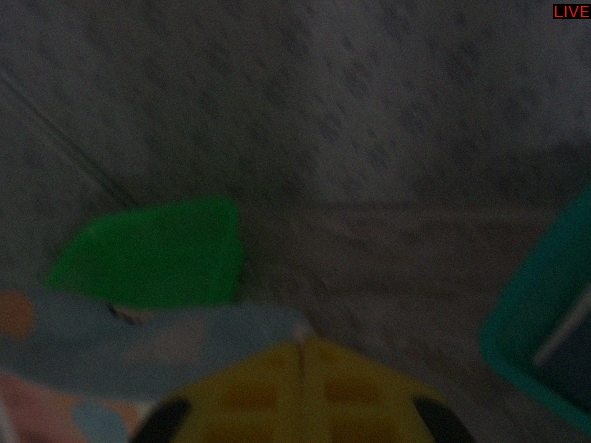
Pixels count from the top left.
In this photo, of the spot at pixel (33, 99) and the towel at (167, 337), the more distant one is the spot at pixel (33, 99).
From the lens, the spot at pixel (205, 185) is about 723mm away.
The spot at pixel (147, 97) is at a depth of 568mm.
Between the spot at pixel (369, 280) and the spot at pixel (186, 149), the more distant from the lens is the spot at pixel (186, 149).
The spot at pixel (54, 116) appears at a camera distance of 685mm.
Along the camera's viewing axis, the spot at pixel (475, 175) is 501mm out.
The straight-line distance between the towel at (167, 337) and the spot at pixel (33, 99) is 727mm.
